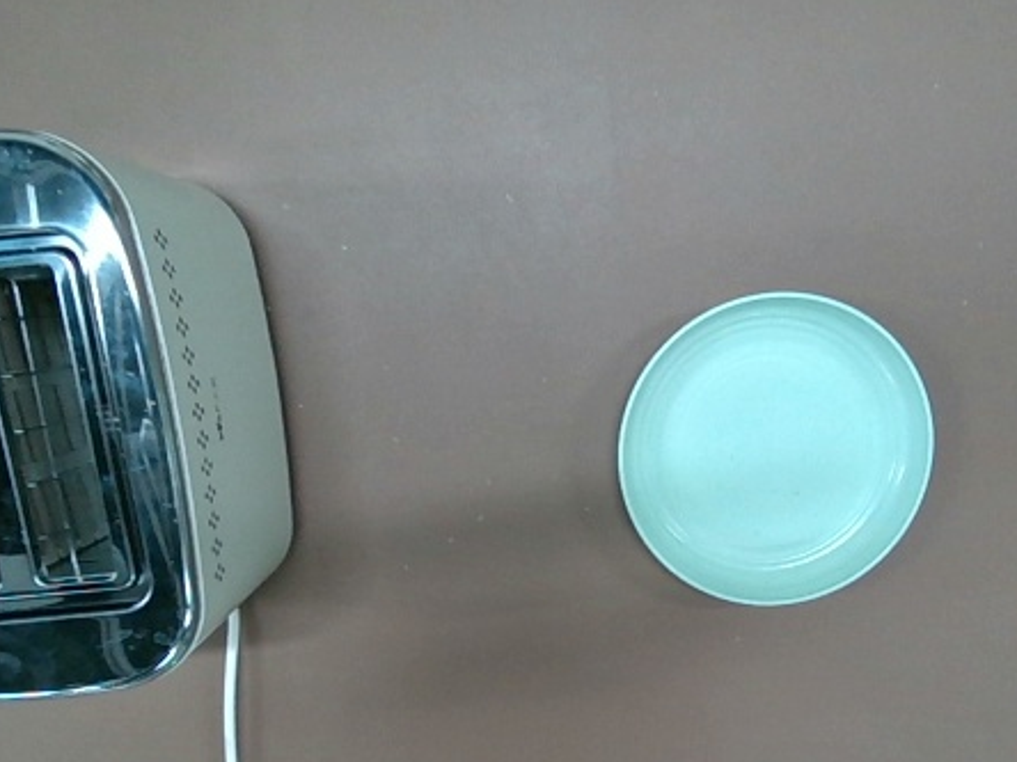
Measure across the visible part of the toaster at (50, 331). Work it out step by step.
True span ~ 24.3 cm
Opposite edges: (30, 134), (89, 689)
Span in pixels = sqrt((89 - 30)**2 + (689 - 134)**2) = 558 px
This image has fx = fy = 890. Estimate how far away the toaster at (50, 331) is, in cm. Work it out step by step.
Distance from the camera = focal length * true span / span in pixels = 890 * 24.3 / 558 = 38.8 cm
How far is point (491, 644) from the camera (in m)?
0.599
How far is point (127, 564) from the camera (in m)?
0.400
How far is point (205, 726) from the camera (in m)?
0.604
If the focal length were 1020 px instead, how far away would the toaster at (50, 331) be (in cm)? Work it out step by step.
Distance from the camera = focal length * true span / span in pixels = 1020 * 24.3 / 558 = 44.4 cm
